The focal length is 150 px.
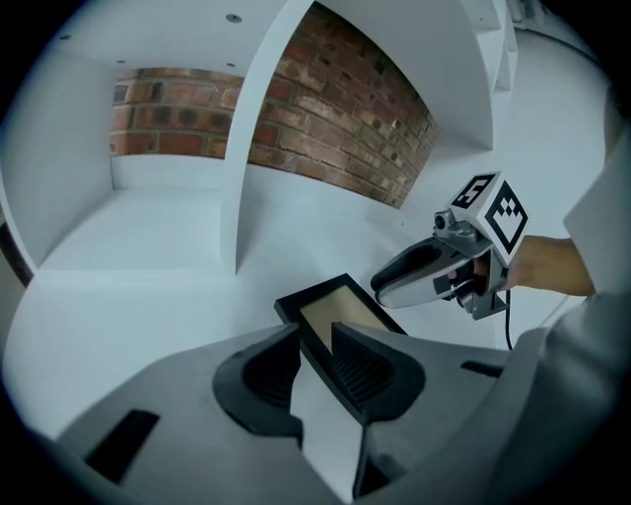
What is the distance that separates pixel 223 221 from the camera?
11.0 centimetres

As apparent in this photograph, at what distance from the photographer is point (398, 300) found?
6.11 inches

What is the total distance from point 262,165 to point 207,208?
0.22 metres

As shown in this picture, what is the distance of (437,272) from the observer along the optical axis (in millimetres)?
128

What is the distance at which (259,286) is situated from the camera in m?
0.16

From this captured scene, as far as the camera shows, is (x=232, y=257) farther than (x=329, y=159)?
No

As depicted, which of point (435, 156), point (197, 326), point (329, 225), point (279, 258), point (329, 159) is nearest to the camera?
point (197, 326)

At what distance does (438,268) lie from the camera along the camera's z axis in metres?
0.13

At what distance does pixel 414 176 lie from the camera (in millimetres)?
690

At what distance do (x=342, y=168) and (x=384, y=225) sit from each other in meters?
0.31

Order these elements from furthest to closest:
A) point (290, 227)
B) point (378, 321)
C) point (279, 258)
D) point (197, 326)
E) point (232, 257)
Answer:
point (290, 227) > point (279, 258) > point (378, 321) > point (232, 257) > point (197, 326)

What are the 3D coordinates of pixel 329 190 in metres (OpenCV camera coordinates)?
(0.038, -0.179, 0.422)

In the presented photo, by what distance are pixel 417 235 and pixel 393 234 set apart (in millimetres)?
147

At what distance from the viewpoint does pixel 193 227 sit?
178mm

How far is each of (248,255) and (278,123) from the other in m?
0.35

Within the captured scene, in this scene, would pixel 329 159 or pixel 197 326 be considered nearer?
pixel 197 326

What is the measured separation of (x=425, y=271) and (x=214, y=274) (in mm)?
231

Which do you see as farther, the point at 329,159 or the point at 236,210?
the point at 329,159

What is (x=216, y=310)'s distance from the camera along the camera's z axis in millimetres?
120

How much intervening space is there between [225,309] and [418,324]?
276 millimetres

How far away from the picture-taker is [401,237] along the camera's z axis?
594mm

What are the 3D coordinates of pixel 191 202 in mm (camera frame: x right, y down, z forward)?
(-224, -87, 213)

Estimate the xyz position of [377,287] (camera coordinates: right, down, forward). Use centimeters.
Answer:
(8.2, 4.9, 19.1)
